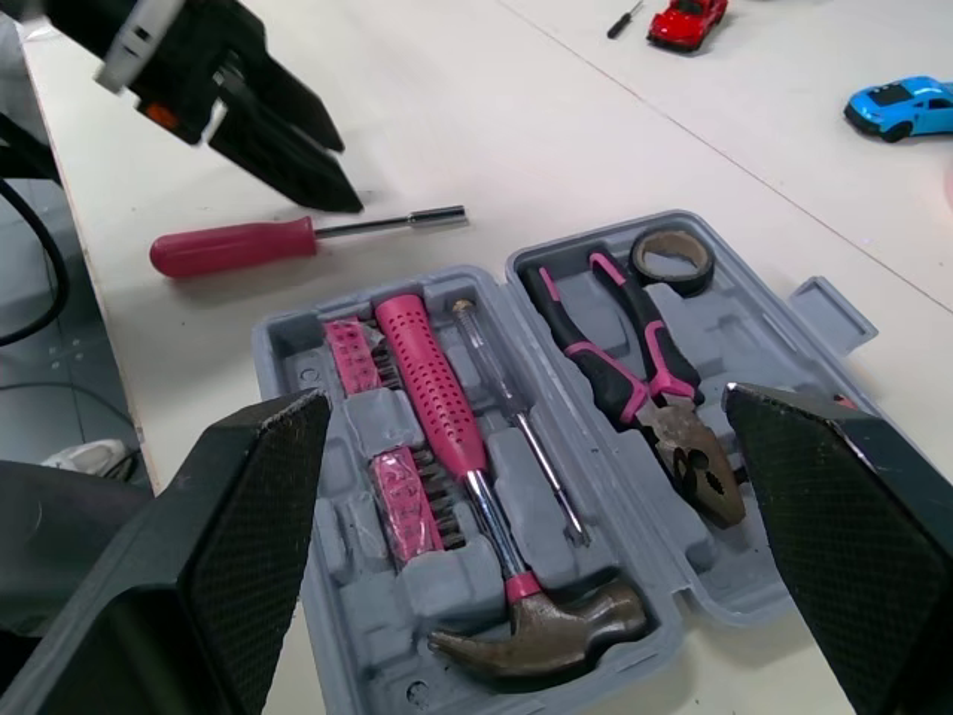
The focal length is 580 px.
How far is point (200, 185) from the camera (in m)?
0.368
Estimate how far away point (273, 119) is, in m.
0.294
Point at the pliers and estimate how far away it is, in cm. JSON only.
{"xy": [657, 405], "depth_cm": 25.4}
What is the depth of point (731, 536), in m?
0.215
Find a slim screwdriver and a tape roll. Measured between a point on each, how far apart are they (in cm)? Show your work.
Slim screwdriver: at (189, 253), depth ≈ 31.2 cm
Tape roll: at (673, 245), depth ≈ 31.5 cm
Offset in the image plane ≈ 26.4 cm
Depth offset = 31.5 - 31.2 = 0.3 cm
Distance = √(offset in the image plane² + depth offset²) = √(26.4² + 0.3²) = 26.4 cm
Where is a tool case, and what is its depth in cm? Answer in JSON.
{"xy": [373, 611], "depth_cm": 20.2}
